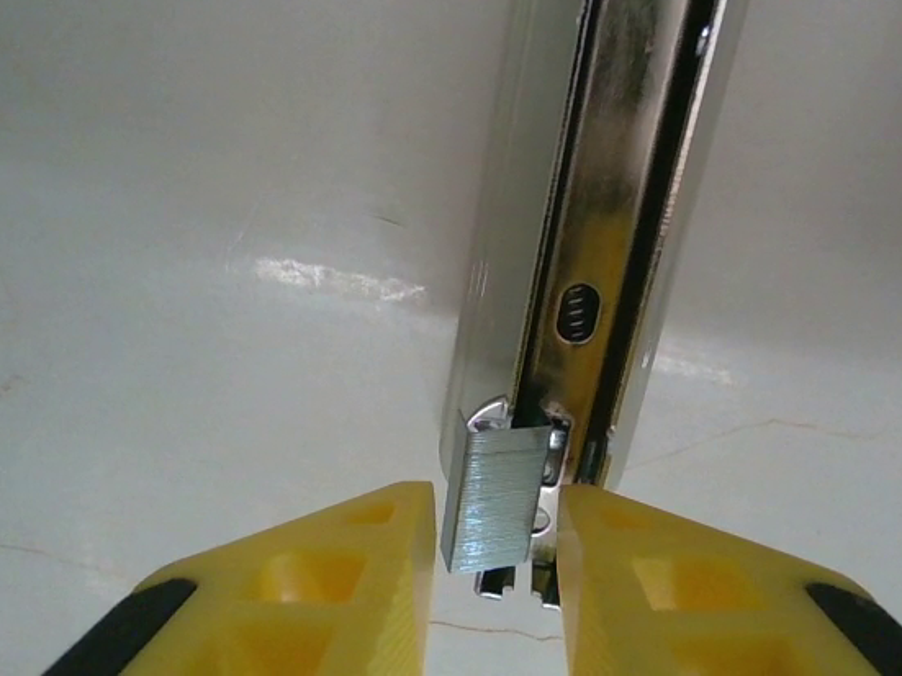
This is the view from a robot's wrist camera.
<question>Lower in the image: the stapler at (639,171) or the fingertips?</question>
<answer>the fingertips</answer>
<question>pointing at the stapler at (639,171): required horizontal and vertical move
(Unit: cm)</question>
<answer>right 1.7, up 4.9</answer>
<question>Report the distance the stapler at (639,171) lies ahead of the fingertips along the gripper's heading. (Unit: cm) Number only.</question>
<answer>0.8</answer>
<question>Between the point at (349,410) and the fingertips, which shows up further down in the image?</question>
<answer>the fingertips</answer>
